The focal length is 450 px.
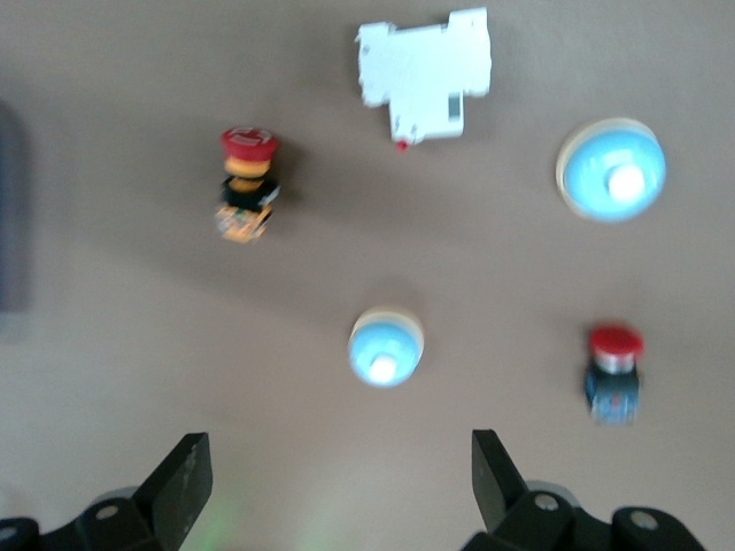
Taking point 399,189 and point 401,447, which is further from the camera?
point 401,447

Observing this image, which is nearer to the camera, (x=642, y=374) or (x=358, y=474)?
(x=642, y=374)

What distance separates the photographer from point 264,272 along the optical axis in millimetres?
383

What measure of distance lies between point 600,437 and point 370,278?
265 millimetres

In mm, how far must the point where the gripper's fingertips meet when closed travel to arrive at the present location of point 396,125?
196

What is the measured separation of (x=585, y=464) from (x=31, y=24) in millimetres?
590

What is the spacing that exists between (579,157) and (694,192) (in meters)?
0.093

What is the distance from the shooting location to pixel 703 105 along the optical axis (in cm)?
28.0

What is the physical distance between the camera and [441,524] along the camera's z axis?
0.502 meters

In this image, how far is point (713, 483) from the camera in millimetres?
417

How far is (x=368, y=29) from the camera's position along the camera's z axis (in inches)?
10.16

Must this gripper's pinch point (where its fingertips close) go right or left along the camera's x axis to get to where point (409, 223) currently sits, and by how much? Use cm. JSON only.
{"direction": "right", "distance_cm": 4.1}

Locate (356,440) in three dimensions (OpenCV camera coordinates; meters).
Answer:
(-0.014, 0.169, 0.460)

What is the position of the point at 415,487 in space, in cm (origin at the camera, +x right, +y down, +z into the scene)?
(4.9, 22.8, 48.0)

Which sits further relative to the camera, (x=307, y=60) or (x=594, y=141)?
(x=307, y=60)

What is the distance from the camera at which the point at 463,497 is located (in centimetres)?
47.7

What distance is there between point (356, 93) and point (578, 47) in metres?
0.144

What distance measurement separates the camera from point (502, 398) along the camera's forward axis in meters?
0.408

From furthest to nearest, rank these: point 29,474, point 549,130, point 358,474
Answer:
point 29,474, point 358,474, point 549,130

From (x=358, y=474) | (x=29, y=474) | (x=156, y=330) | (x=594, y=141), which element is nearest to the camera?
(x=594, y=141)

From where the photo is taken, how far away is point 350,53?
0.295 meters

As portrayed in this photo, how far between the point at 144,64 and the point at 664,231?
39.5cm

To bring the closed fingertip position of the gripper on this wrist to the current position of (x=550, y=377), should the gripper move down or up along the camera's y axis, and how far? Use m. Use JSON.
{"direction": "down", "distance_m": 0.028}

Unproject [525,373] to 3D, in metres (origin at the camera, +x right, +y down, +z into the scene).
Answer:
(0.137, 0.085, 0.392)

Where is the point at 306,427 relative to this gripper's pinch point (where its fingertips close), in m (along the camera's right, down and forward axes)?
(-0.056, 0.097, 0.299)

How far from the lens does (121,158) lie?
1.158ft

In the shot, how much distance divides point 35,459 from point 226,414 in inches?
11.78
